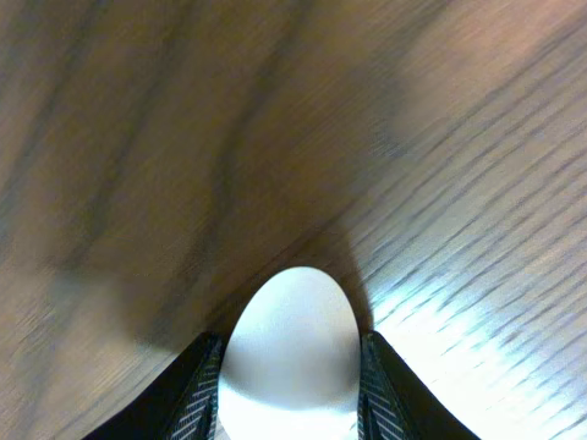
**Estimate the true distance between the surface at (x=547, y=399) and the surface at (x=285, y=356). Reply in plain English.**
The Euclidean distance from the surface at (x=547, y=399) to the surface at (x=285, y=356) measures 0.069 m.

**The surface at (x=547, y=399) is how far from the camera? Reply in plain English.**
From the viewpoint of this photo, the surface at (x=547, y=399) is 0.101 m away.

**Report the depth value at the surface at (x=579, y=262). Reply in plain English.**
The range from the camera to the surface at (x=579, y=262) is 0.091 m.

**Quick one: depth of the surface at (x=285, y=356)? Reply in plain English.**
From the lens, the surface at (x=285, y=356) is about 0.088 m away.

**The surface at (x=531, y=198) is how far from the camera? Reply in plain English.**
The surface at (x=531, y=198) lies at roughly 0.087 m from the camera.

